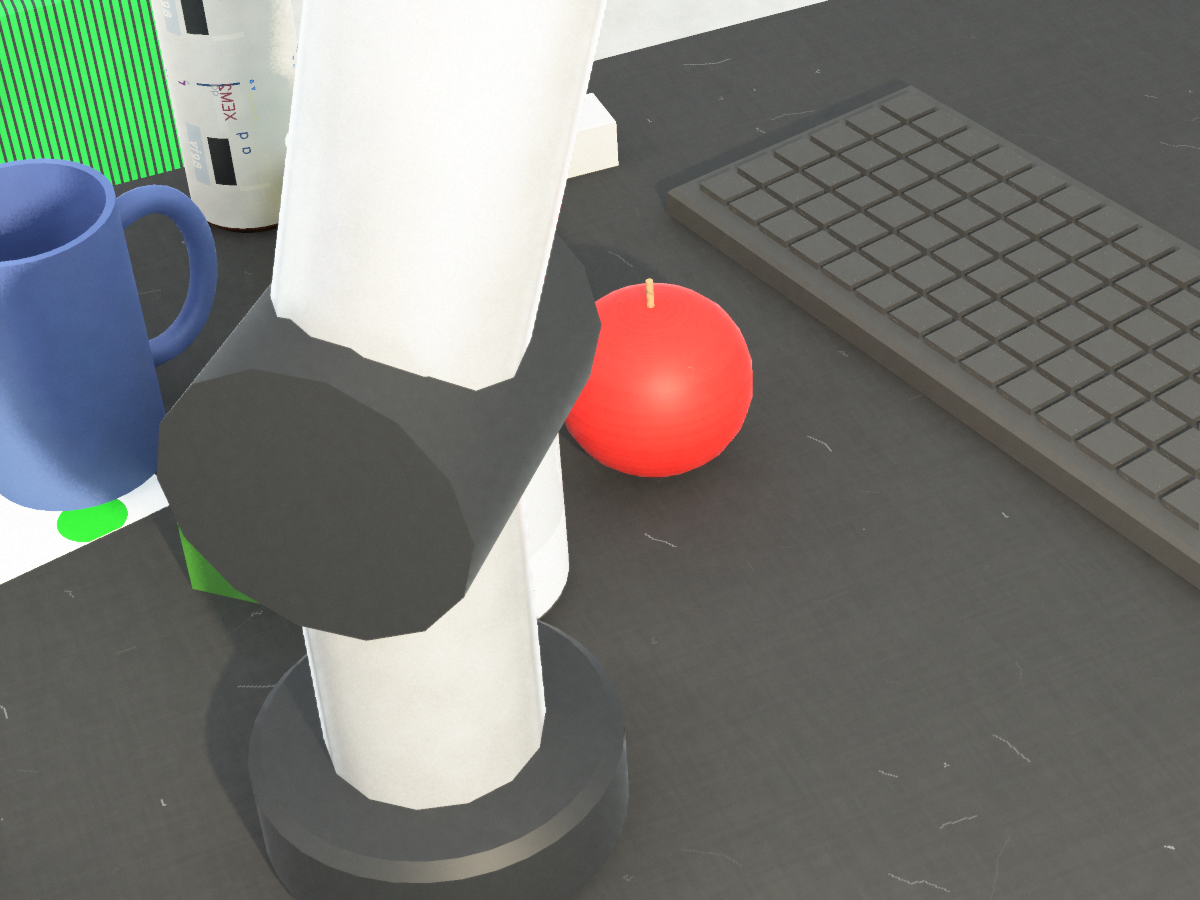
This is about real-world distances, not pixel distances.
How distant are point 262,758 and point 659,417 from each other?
0.181 meters

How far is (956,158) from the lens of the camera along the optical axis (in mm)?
865

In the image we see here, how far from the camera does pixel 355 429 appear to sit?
48.6cm

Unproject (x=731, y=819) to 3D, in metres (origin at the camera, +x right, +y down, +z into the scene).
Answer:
(0.038, 0.107, 0.627)

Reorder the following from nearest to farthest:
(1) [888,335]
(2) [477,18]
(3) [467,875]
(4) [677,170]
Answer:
1. (2) [477,18]
2. (3) [467,875]
3. (1) [888,335]
4. (4) [677,170]

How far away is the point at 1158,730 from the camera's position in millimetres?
645

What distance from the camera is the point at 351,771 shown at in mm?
593

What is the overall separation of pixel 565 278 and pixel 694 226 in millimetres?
323

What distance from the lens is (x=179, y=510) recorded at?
0.524 m

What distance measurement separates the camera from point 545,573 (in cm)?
68.2

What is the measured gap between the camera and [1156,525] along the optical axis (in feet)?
2.280

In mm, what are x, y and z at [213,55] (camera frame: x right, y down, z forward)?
(-148, -151, 825)

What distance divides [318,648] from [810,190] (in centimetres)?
36.0

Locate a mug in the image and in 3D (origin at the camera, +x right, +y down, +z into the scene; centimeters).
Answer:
[84,333], at (-17.0, -3.8, 71.1)

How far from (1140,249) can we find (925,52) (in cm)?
19.6

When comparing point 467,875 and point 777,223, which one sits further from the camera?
point 777,223

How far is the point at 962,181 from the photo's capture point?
33.53 inches
